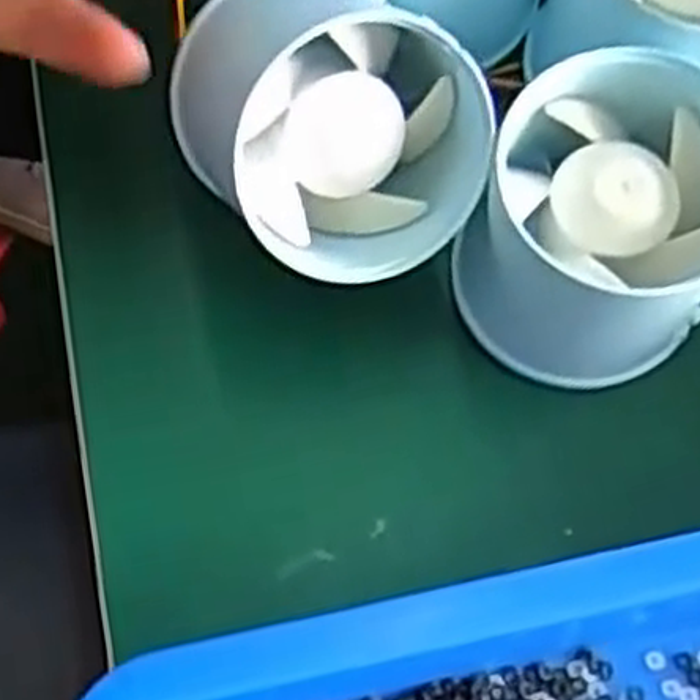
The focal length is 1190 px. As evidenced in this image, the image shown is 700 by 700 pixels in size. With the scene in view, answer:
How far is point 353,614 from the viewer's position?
8.82 inches

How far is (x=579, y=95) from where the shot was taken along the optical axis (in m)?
0.24

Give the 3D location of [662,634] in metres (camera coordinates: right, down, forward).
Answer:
(0.064, 0.058, 0.248)

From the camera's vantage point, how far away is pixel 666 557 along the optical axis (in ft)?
0.76

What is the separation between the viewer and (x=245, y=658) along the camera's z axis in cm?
22.0

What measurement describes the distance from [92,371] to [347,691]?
0.331ft

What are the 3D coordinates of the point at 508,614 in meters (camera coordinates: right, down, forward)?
(0.030, 0.050, 0.226)

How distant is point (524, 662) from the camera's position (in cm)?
24.3

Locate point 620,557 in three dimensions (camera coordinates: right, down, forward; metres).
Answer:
(0.051, 0.040, 0.231)

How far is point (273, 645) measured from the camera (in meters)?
0.22

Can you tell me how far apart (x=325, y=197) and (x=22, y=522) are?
0.23 metres

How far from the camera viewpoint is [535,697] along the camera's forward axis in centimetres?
24.2

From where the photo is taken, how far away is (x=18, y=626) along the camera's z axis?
397mm

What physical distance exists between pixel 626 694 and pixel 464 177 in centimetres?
10.9

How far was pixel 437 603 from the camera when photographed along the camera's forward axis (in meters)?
0.23
